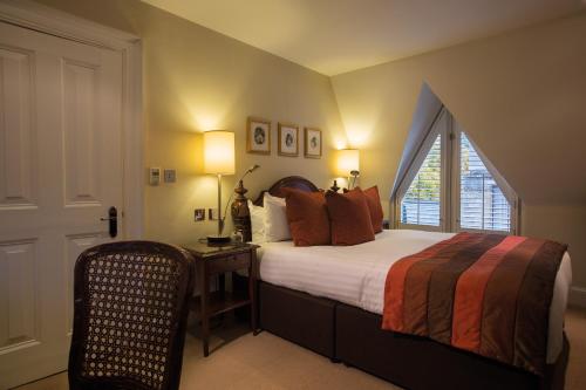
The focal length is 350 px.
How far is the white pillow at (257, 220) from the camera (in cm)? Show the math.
Edges: (251, 201), (255, 243)
Physical size ~ 37.2 cm
Size in the image = sqrt((255 - 251)**2 + (243 - 201)**2) = 42 px
Depth = focal length * physical size / size in the image = 350 * 37.2 / 42 = 310.0 cm
